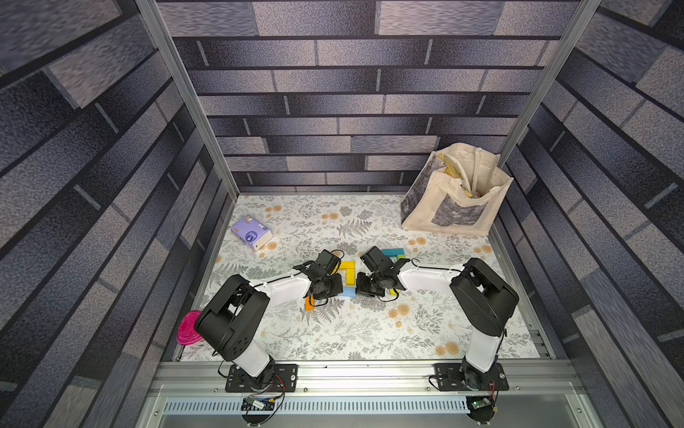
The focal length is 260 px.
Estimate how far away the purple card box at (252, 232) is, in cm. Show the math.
Actual size ≈ 10.0 cm
Edges: (242, 241), (261, 223)
Size in pixels = √((261 − 242)² + (241 − 223)²) = 26 px
Distance = focal length × actual size ÷ size in pixels = 260 × 10.0 ÷ 26 = 100.0 cm
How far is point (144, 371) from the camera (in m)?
0.716
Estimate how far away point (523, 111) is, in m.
0.942
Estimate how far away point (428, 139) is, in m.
1.061
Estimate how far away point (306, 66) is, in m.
0.844
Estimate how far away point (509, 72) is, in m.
0.863
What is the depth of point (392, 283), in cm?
69.4
